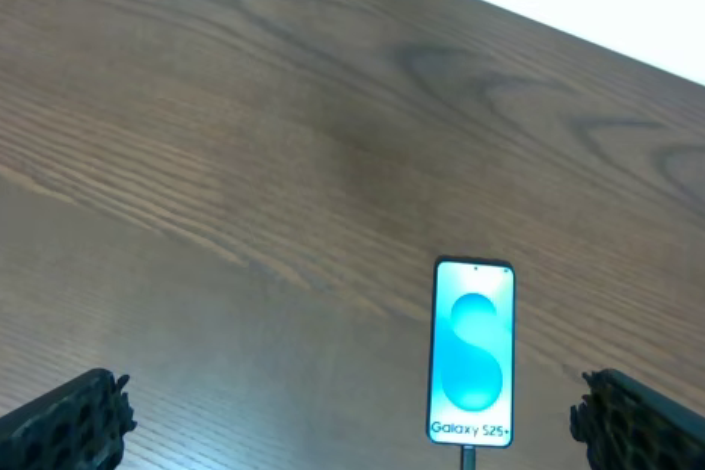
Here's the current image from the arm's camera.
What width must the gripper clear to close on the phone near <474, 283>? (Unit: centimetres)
7.5 centimetres
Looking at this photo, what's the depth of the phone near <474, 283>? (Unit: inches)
17.6 inches
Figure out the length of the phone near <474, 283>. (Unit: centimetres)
16.1 centimetres
